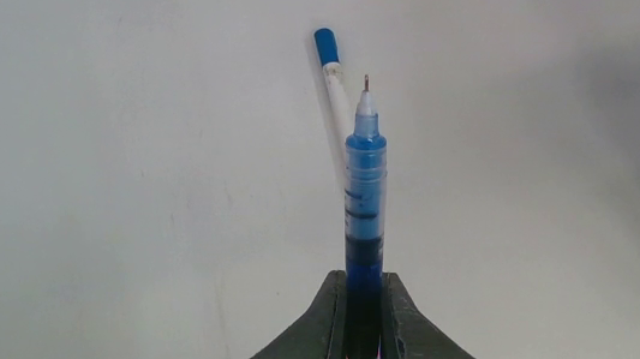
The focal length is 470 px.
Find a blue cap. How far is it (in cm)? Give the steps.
Pixel: (323, 37)
Opposite edges: (322, 29), (330, 62)
Apparent size = √((330 − 322)² + (62 − 29)²) = 34 px
Physical size ≈ 2.9 cm
Distance = focal length × physical size / apparent size = 470 × 2.9 / 34 = 40.1 cm
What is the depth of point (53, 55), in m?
0.403
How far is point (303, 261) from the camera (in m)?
0.359
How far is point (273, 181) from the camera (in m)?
0.370
